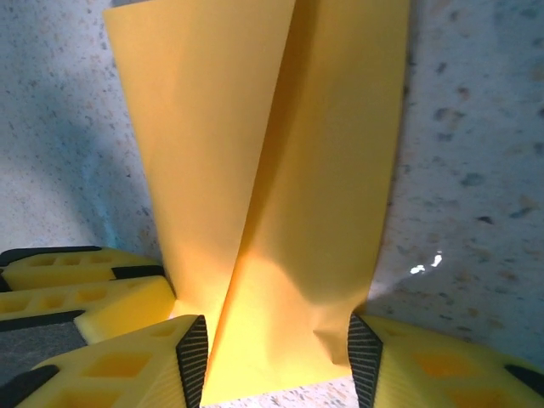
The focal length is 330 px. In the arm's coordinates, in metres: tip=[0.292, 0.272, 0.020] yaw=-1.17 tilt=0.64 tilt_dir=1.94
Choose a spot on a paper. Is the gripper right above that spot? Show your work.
Paper: pixel (199, 91)
Spot straight below the gripper: (300, 308)
Error right in the image ≈ -0.034 m
Error up in the image ≈ 0.061 m
Image right, in the arm's axes = (cos(yaw), sin(yaw)) = (cos(-1.17), sin(-1.17)) = (0.390, -0.921)
Image up, in the arm's axes = (-sin(yaw), cos(yaw)) = (0.921, 0.390)
Move = error right × image right + error up × image up = -0.034 × (0.390, -0.921) + 0.061 × (0.921, 0.390) = (0.043, 0.055) m
Target = tip + move = (0.292, 0.272) + (0.043, 0.055) = (0.335, 0.327) m
Length of the move = √(0.043² + 0.055²) = 0.070 m
Lined up (within 0.02 m)? 0.070 ≥ 0.02, so no
